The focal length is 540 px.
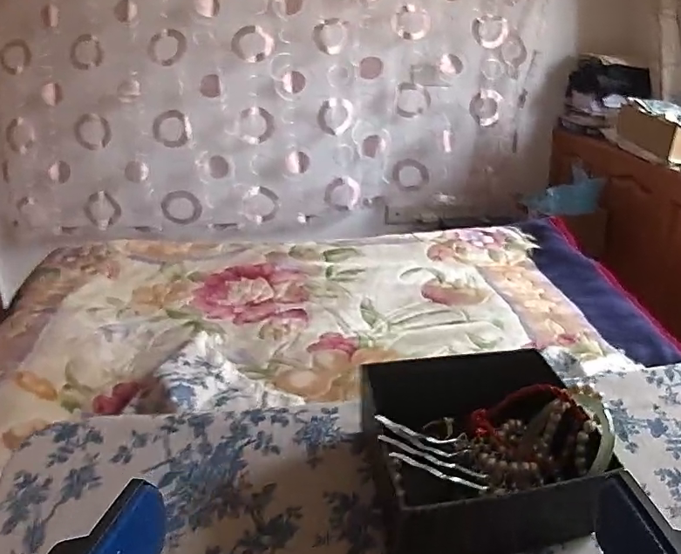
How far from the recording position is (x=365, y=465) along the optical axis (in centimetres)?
33.8

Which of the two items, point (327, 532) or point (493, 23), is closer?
point (327, 532)

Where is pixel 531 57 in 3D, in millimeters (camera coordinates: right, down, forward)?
(787, -952, 2045)

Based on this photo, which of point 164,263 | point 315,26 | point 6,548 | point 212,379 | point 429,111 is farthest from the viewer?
point 429,111

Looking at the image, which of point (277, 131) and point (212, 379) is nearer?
point (212, 379)

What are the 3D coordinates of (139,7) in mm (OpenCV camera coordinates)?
(-774, -1035, 1759)

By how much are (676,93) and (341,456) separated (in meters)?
2.185

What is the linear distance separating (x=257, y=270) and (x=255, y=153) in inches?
35.10

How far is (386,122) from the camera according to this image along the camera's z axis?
2.106m

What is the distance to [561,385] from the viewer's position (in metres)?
0.322

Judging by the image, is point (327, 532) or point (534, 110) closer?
point (327, 532)

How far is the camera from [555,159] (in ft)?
7.298

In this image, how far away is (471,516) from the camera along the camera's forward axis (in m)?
0.241

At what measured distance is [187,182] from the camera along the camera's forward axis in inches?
81.19

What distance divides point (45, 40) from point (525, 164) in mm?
2067

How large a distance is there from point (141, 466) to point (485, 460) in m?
0.231

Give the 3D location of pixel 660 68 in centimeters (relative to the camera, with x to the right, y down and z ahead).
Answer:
(127.8, -89.2, 179.6)

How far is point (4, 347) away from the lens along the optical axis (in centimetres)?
90.2

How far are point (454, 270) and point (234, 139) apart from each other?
1.129 meters

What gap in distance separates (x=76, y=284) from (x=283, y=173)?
3.633 ft

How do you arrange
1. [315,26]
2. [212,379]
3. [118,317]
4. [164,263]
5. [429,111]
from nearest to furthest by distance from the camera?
[212,379]
[118,317]
[164,263]
[315,26]
[429,111]

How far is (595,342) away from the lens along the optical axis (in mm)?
999

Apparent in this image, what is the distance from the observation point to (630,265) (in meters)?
1.761
